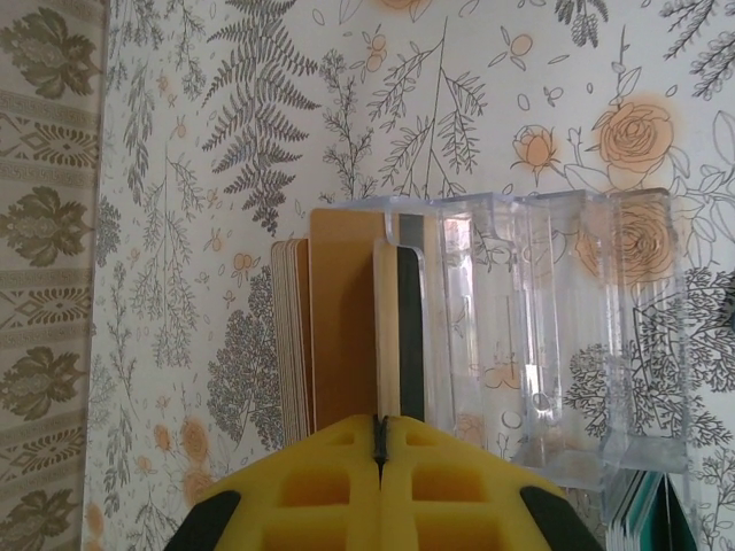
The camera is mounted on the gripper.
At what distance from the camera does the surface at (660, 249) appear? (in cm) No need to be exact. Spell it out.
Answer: eighteen centimetres
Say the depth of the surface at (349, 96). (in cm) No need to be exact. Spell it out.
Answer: twenty-five centimetres
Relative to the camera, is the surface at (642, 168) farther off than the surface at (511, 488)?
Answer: yep
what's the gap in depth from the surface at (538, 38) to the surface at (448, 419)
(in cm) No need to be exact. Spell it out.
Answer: three centimetres
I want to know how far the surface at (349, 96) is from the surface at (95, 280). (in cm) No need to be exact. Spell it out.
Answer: twenty-nine centimetres
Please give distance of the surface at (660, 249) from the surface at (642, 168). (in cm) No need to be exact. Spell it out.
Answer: three centimetres
